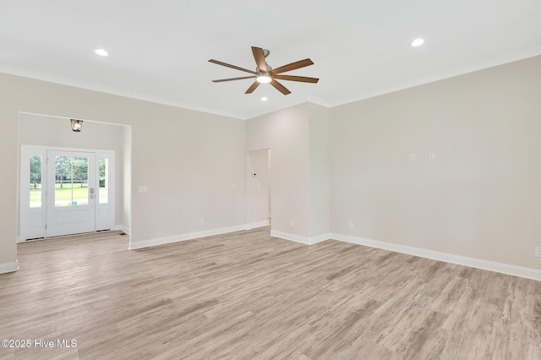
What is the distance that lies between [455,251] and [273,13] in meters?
4.30

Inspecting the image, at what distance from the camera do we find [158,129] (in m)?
5.25

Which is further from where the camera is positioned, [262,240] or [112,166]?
[112,166]

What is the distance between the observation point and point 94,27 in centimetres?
276

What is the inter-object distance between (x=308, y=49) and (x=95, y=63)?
10.0 ft

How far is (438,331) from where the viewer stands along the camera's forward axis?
7.30 feet

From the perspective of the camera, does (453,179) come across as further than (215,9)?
Yes

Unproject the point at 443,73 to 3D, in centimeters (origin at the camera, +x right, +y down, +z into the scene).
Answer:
(276, -171, 398)

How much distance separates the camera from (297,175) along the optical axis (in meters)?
5.42

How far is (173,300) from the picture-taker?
2816 millimetres

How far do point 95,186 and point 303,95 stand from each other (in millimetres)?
5768

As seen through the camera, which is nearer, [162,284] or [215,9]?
[215,9]

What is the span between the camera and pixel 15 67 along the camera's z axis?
12.3ft

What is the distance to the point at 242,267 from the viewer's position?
3855mm

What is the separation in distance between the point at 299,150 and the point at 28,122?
6070 mm

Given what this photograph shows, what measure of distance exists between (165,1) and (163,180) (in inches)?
144

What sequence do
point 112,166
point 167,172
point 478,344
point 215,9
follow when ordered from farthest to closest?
point 112,166, point 167,172, point 215,9, point 478,344

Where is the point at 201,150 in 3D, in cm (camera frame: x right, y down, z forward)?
(-163, -69, 592)

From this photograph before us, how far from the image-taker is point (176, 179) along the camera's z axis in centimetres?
551

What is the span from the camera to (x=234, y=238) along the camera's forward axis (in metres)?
5.70

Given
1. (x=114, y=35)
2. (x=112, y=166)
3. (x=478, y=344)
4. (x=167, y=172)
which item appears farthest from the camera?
(x=112, y=166)

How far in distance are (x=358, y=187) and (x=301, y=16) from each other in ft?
11.5

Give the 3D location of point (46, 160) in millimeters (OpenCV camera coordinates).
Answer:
(-5218, -444, 5820)
